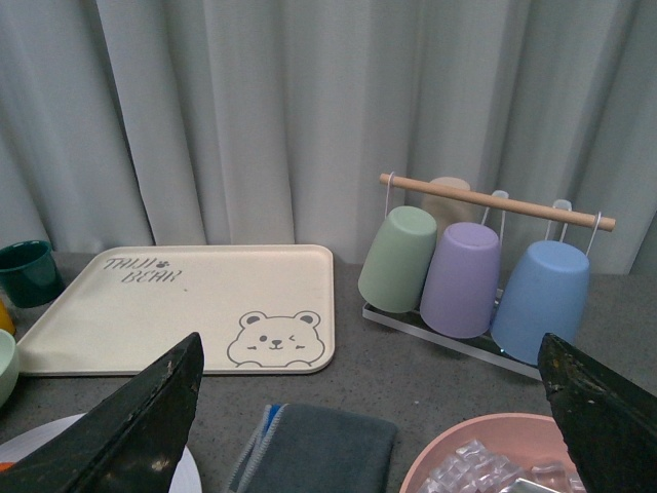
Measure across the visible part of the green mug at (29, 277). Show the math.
Real size ≈ 9.5 cm
Endpoints: (18, 243), (38, 305)
Size in pixels = √((38 − 18)² + (305 − 243)²) = 65 px
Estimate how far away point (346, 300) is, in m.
0.572
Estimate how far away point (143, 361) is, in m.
0.471
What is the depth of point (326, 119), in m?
0.555
